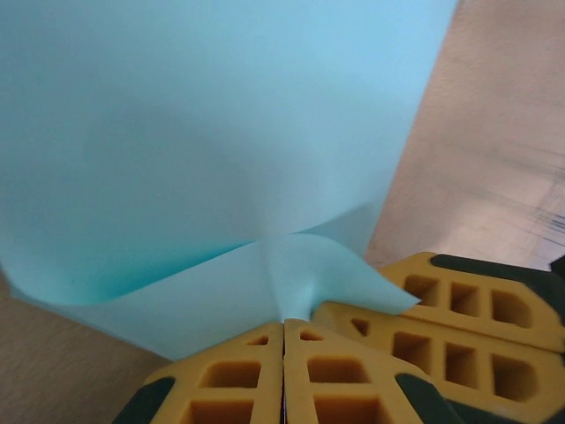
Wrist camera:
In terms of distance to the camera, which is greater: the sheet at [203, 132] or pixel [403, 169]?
It would be pixel [403, 169].
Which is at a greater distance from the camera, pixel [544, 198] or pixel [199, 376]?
Pixel [544, 198] is further.
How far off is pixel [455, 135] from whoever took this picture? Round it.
Estimated at 14 centimeters.
